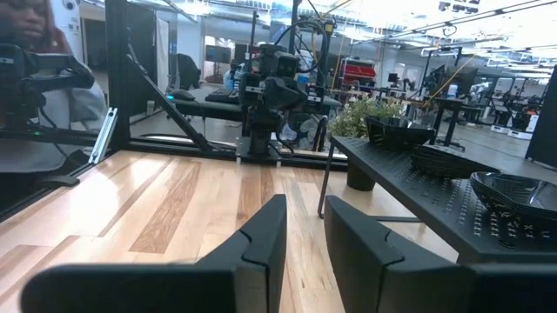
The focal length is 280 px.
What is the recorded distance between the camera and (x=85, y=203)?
0.463m

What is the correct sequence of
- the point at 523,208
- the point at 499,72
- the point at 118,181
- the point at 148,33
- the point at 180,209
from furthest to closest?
1. the point at 499,72
2. the point at 148,33
3. the point at 118,181
4. the point at 180,209
5. the point at 523,208

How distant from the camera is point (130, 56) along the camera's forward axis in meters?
0.663

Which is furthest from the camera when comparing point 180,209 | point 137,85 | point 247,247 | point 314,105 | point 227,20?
point 227,20

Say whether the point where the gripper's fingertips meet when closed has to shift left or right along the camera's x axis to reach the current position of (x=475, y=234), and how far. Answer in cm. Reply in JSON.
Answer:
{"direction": "right", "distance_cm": 13.8}

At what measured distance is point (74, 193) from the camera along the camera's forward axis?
0.488 metres

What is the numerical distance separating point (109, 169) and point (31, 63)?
363 mm

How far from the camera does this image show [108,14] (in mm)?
619

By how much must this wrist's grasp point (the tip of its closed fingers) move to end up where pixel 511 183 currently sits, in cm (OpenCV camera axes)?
(21.2, 0.6, 16.0)

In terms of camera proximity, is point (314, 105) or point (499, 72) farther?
point (499, 72)

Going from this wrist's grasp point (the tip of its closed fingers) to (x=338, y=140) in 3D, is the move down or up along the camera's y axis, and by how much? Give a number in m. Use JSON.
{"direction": "up", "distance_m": 0.047}

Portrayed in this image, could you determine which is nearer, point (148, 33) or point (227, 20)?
point (148, 33)

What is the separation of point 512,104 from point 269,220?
214.03 inches

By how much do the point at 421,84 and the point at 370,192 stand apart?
3753 mm

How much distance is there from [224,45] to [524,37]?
4150 mm

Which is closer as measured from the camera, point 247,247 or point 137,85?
point 247,247

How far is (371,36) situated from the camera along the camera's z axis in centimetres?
404.8

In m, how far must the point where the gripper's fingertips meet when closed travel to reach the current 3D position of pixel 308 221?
0.407

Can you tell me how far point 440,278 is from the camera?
0.137 ft

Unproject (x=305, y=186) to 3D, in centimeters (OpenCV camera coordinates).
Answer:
(6.0, 6.5, 65.0)

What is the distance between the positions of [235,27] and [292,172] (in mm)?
3590

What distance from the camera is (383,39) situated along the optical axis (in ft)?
13.288

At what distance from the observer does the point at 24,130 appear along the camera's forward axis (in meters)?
0.706

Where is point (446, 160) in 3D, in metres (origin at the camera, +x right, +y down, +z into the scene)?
(0.186, 0.003, 0.315)

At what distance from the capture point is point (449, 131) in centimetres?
349.9

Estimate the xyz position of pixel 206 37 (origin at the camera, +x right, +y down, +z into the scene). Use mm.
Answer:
(-984, -1626, 3809)

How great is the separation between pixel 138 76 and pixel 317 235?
57.3 centimetres
